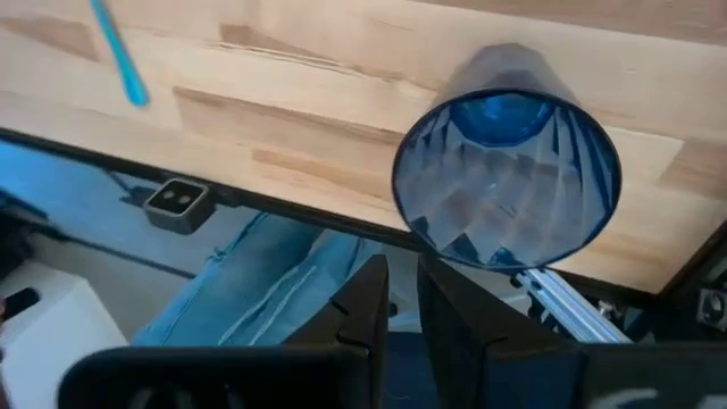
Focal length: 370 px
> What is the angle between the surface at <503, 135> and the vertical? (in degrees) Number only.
77
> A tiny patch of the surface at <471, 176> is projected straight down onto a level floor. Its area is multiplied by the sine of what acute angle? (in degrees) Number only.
2
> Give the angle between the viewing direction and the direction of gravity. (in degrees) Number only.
42
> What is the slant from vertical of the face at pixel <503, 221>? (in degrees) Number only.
4
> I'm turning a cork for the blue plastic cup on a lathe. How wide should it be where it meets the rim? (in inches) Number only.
3.1
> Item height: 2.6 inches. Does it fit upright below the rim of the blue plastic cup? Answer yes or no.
Yes.
